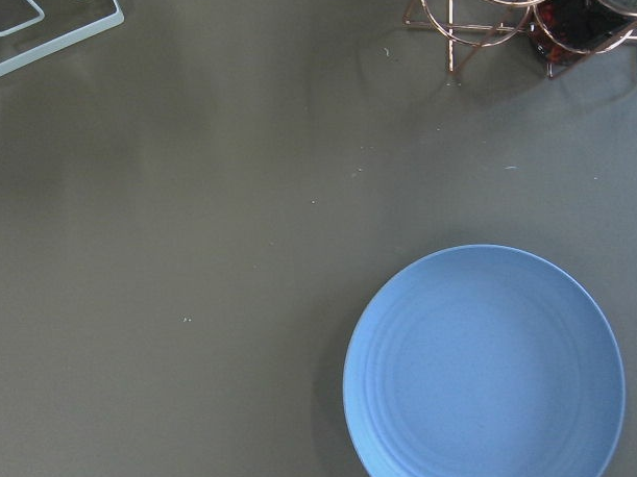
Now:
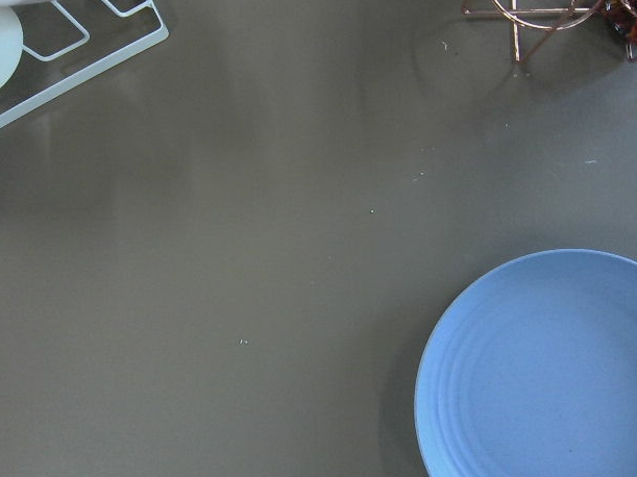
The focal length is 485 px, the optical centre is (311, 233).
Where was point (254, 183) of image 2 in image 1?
[202, 169]
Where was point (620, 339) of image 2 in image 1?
[529, 326]
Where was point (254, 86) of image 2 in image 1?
[207, 77]
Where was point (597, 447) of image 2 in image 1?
[505, 423]
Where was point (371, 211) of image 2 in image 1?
[312, 202]
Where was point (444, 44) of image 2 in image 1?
[386, 50]
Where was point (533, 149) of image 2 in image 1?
[461, 152]
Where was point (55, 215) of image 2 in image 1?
[1, 190]
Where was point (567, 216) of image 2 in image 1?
[488, 214]
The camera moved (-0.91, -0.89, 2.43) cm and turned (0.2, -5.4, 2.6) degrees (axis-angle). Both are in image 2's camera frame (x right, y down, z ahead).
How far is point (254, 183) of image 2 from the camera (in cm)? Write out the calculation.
Same point in image 1: (202, 169)
Lens distortion: small
Without the rotation = (202, 169) rotated by (-0.2, 5.4, -2.6) degrees = (246, 176)
Disparity in x = 246 - 254 = -8 px, too small to triangulate
Depth by eye: about 38.8 cm
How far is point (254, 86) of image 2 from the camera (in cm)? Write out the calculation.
Same point in image 1: (207, 77)
Lens distortion: small
Without the rotation = (207, 77) rotated by (-0.2, 5.4, -2.6) degrees = (247, 85)
Disparity in x = 247 - 254 = -7 px, too small to triangulate
Depth by eye: about 39.4 cm
